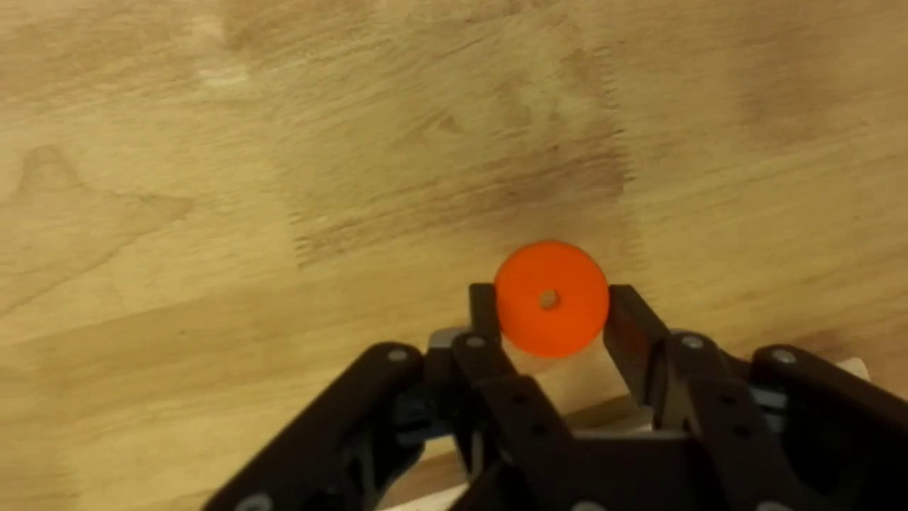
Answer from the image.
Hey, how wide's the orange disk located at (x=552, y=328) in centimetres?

The width of the orange disk located at (x=552, y=328) is 3.4 cm.

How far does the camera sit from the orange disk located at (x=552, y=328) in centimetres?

The camera is separated from the orange disk located at (x=552, y=328) by 15.6 cm.

